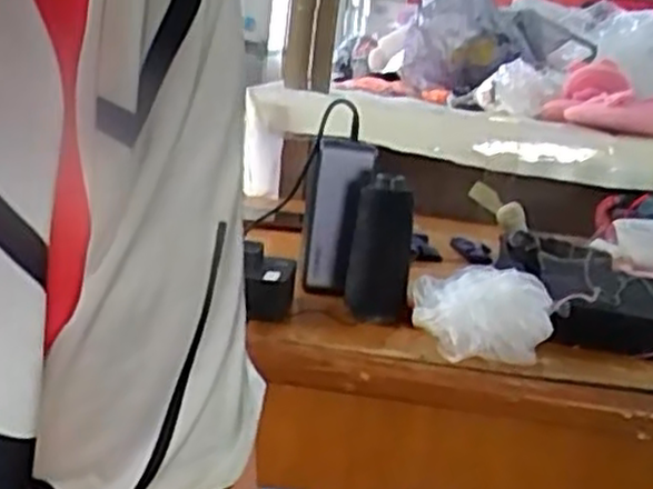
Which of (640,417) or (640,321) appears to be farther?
(640,321)

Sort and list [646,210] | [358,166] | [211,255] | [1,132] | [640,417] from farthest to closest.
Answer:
[646,210] > [358,166] > [640,417] > [211,255] > [1,132]

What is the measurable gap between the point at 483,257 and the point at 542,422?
402 millimetres

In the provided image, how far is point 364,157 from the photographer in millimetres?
726

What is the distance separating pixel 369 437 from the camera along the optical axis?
606 millimetres

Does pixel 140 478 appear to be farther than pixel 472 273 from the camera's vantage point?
No

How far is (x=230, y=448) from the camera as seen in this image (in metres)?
0.32

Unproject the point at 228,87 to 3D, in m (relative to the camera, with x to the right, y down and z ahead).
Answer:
(-0.030, -0.048, 0.261)

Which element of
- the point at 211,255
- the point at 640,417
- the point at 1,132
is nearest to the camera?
the point at 1,132

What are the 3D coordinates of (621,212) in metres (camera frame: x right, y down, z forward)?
(0.414, -0.045, 1.187)

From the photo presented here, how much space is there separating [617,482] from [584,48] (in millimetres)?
1866

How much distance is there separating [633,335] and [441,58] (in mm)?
1333

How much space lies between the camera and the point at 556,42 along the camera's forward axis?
7.112 feet

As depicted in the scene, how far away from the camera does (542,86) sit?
147.0 centimetres

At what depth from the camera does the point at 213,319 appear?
0.28m

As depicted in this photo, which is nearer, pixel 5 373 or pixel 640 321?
pixel 5 373

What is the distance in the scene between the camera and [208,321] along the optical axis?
0.917 ft

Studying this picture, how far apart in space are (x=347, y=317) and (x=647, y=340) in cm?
23.6

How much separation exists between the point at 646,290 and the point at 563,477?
0.755 ft

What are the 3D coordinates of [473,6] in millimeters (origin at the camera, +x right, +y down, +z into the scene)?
(337, -548, 1950)

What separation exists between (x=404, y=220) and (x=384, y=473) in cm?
19.3

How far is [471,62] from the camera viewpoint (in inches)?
75.07

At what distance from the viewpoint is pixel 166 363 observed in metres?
0.27
